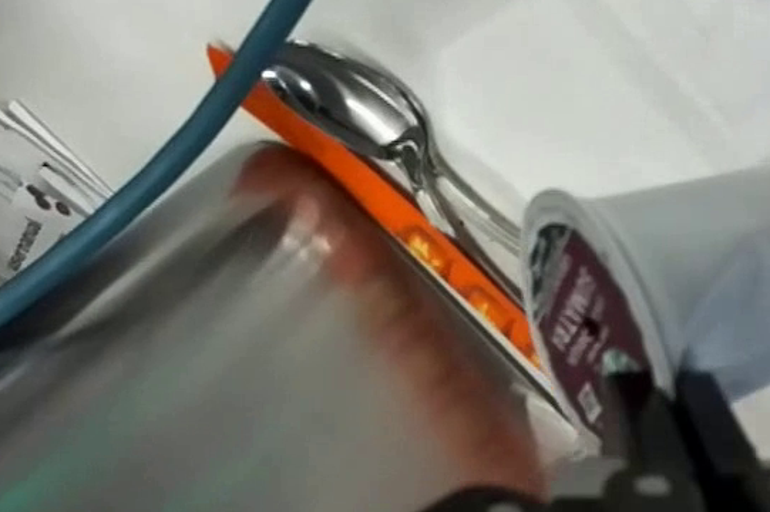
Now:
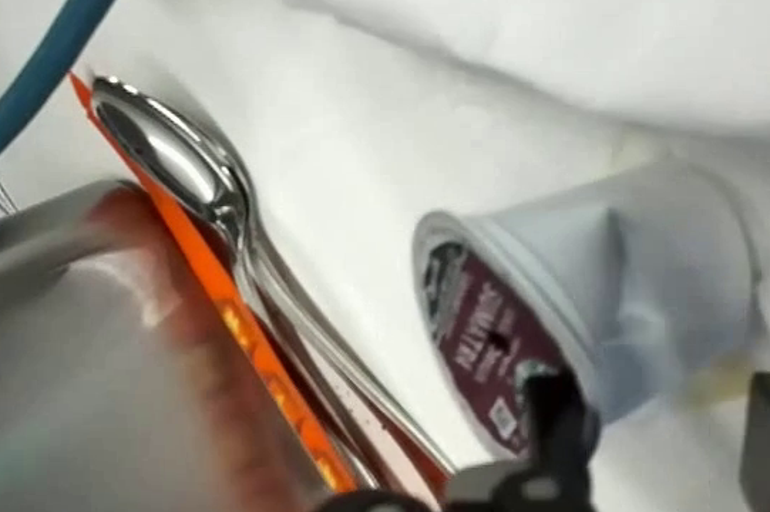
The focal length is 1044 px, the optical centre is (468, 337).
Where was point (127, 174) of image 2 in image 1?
[269, 135]
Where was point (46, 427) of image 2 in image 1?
[278, 378]
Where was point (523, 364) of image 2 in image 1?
moved
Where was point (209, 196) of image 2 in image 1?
[391, 136]
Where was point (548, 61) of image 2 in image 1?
out of view
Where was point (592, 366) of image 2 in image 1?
moved
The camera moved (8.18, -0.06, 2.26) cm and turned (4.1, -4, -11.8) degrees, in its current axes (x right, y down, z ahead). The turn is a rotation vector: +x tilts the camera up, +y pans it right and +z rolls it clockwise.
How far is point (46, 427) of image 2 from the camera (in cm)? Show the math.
Same point in image 1: (278, 378)
Lens distortion: small
Corrected for the turn = (278, 378) rotated by (-4.1, 4, 11.8) degrees = (339, 420)
Disparity in x = 339 - 46 = 293 px
Pixels from centre = 339 - 468 = -129 px
Depth = (focal length * move right - pixels from centre * move ahead) / disparity = (1044 * 8.18 - (-129) * 2.26) / 293 = (8539.92 - (-291.54)) / 293 = 8831.46 / 293 = 30.1 cm
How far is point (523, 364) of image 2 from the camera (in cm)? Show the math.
Same point in image 1: it moved, so can't triangulate
Depth by eye ~ 17.0 cm
